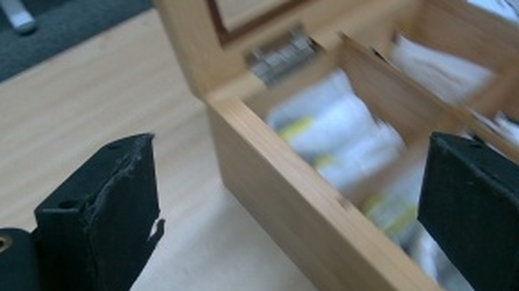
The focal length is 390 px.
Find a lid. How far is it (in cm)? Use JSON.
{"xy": [230, 8], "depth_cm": 34.1}
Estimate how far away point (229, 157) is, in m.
0.200
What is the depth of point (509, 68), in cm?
18.7
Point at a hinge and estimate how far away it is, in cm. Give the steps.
Location: (275, 59)
Edges: (274, 41), (291, 70)
Apparent span = sqrt((291 - 274)**2 + (70 - 41)**2) = 34 px
True span ~ 1.7 cm
Distance = focal length * true span / apparent span = 390 * 1.7 / 34 = 19.5 cm
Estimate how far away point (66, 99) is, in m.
0.285
